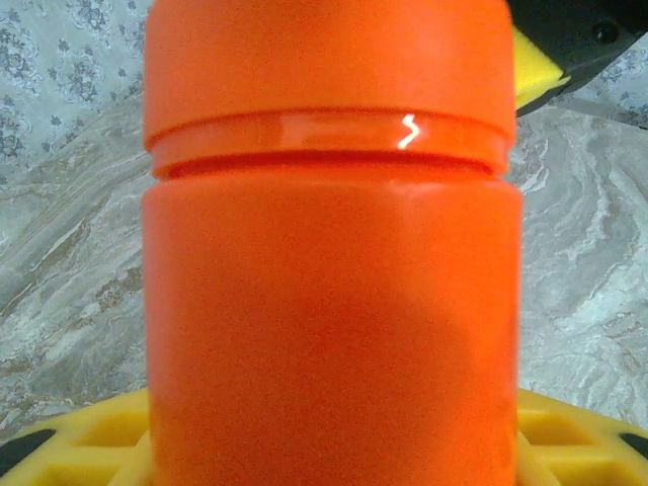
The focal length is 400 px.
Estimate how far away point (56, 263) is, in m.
0.375
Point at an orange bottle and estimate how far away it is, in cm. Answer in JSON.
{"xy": [331, 215], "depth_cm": 4.6}
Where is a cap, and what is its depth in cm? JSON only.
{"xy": [253, 76], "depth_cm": 4.8}
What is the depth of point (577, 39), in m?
0.092
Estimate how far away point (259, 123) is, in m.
0.049
